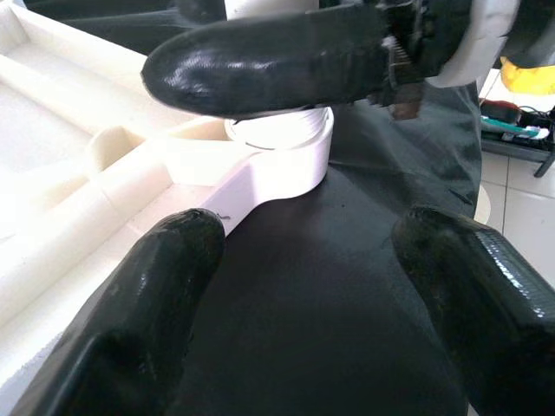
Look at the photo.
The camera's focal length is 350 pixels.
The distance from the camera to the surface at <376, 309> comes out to 6.4 in.
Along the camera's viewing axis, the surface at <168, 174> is 7.5 in out.
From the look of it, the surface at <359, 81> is 4.2 in from the camera.
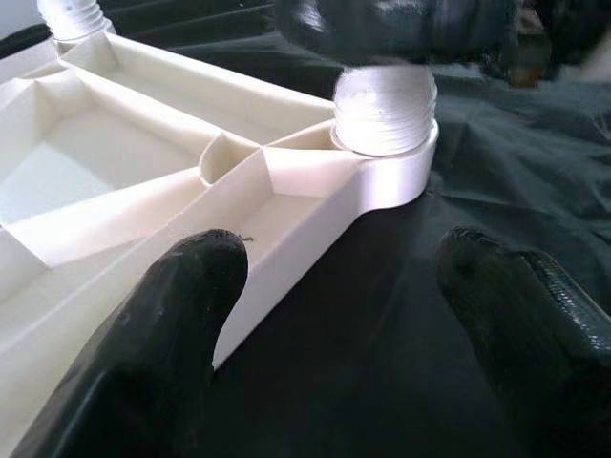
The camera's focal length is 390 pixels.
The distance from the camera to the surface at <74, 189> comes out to 10.2 in.
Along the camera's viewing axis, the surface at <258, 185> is 8.5 in out.
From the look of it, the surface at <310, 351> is 7.1 in from the camera.
